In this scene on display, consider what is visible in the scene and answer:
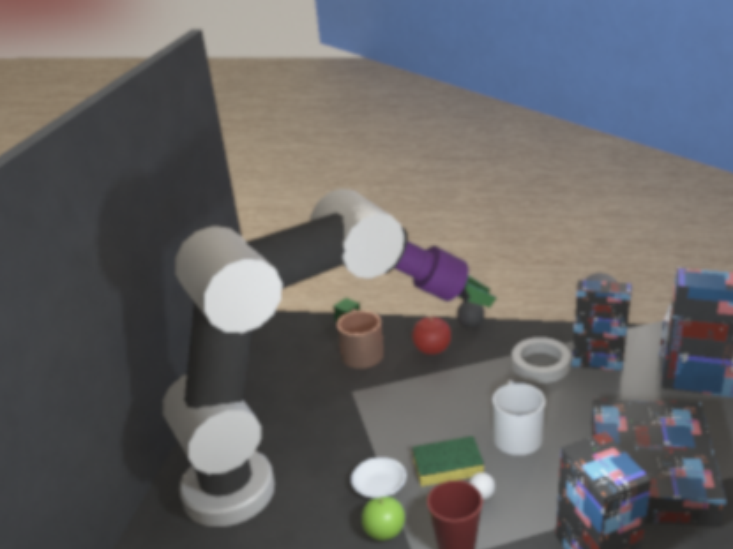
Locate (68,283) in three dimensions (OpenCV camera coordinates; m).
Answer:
(-0.374, 0.012, 1.046)

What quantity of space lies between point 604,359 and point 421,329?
33.9 cm

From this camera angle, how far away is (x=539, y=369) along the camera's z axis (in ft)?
4.548

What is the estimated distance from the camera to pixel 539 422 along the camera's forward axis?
1.223 meters

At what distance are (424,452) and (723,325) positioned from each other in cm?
52.8

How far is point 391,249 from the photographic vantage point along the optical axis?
3.979 feet

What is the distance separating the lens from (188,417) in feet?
3.640

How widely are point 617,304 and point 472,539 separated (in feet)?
1.656

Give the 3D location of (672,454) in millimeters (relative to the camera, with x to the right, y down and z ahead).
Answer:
(452, 267, 1134)

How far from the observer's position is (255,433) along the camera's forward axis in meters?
1.137

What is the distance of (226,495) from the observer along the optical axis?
3.882 ft

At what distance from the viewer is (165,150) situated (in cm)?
129.4

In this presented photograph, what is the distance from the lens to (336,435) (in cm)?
132.7

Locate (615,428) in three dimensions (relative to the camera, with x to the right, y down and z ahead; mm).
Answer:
(386, 238, 1195)

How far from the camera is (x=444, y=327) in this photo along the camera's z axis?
4.823ft

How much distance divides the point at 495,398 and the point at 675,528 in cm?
33.1
